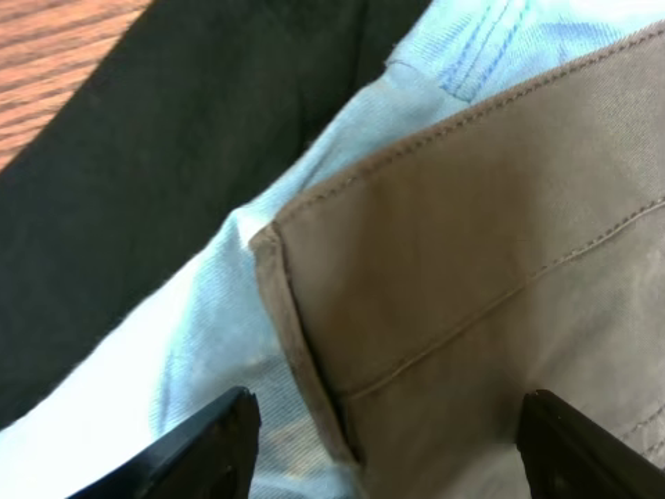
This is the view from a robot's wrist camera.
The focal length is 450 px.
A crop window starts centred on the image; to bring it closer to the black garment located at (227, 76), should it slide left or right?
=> Left
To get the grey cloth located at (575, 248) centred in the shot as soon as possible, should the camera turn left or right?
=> Right
